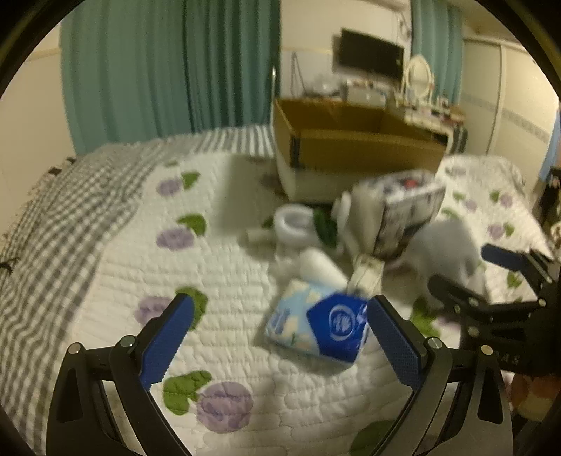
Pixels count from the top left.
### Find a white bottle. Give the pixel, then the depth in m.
column 321, row 265, 0.184m

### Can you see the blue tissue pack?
Yep

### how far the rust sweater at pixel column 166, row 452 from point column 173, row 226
No rust sweater in view, so I can't say.

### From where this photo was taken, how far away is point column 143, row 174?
0.332m

